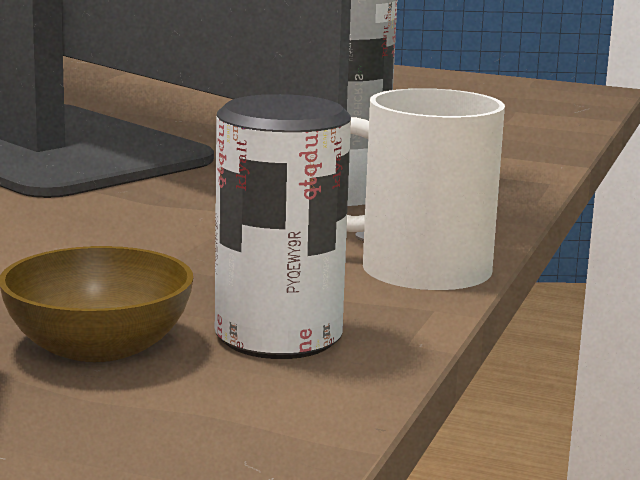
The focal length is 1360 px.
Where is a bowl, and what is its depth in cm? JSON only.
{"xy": [96, 288], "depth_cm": 71.5}
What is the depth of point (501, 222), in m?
0.909
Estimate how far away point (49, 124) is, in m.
1.008
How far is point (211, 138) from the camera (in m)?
1.105
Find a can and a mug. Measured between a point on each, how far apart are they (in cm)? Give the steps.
Can: at (281, 224), depth ≈ 65.0 cm
Mug: at (430, 187), depth ≈ 76.1 cm
Offset in the image plane ≈ 8.3 cm
Depth offset = 76.1 - 65.0 = 11.1 cm
Total distance = sqrt(offset in the image plane^2 + depth offset^2) = sqrt(8.3^2 + 11.1^2) = 13.9 cm
